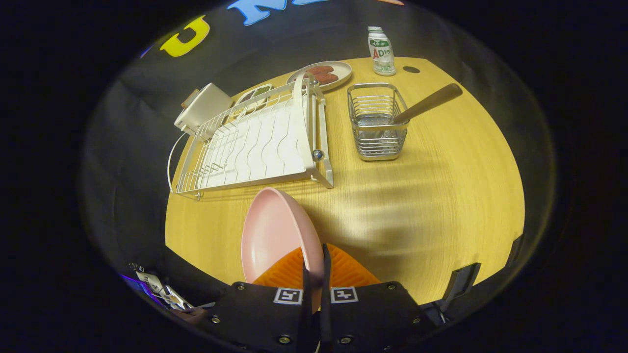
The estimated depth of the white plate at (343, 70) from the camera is three hundred sixty-six millimetres.
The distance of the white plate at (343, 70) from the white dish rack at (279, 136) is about three hundred seventeen millimetres.
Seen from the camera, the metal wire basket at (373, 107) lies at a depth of two hundred forty-two millimetres.
